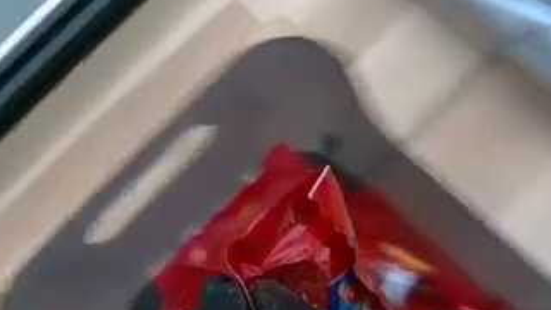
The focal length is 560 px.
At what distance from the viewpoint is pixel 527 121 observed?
24.4 centimetres

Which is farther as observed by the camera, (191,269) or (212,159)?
(212,159)

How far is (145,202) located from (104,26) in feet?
0.299

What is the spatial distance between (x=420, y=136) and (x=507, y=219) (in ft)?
0.154

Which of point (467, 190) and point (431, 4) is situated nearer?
point (467, 190)

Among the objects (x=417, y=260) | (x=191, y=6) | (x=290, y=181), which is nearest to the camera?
(x=417, y=260)

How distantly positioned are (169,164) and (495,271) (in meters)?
0.141

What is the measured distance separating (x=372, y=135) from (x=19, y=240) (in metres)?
0.170

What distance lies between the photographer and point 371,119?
25.0 centimetres

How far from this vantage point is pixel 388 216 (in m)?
0.215

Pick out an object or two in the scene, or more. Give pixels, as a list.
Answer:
- red packet [305,236]

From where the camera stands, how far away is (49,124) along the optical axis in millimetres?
266

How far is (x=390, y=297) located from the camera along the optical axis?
19.7cm

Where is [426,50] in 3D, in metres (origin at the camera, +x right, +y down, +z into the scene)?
(0.064, -0.044, 0.256)

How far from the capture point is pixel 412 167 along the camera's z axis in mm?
242

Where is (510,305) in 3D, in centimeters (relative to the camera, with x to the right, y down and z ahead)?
(8.3, 5.4, 20.9)

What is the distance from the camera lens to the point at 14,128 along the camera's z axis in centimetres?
26.7

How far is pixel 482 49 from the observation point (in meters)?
0.253
